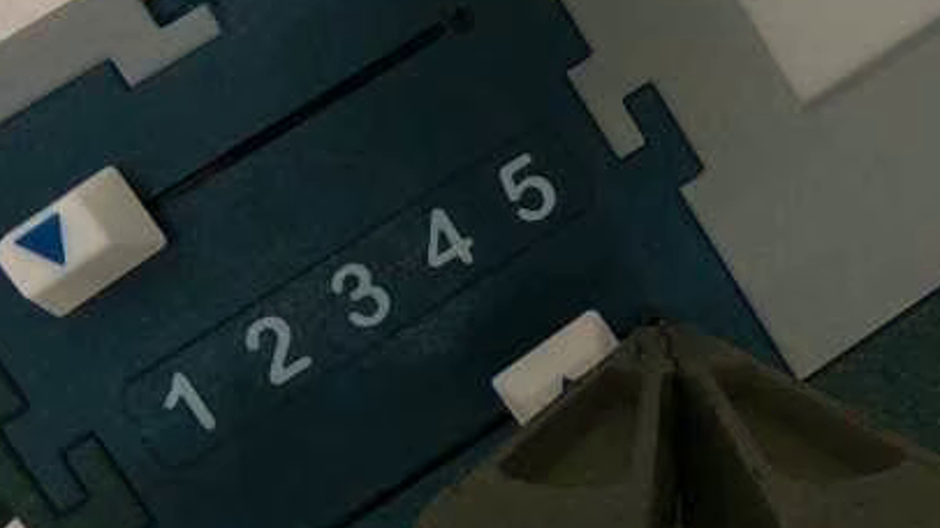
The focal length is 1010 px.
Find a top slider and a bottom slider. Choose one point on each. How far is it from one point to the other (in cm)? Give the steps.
Top slider: pixel (77, 242), depth ≈ 13.2 cm
Bottom slider: pixel (554, 360), depth ≈ 14.8 cm
Offset across the image ≈ 6.5 cm
Depth offset = 14.8 - 13.2 = 1.6 cm
Straight-line distance = √(offset across the image² + depth offset²) = √(6.5² + 1.6²) = 6.7 cm
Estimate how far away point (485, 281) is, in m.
0.153
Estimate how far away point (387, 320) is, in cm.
15.1
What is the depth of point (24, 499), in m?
0.145
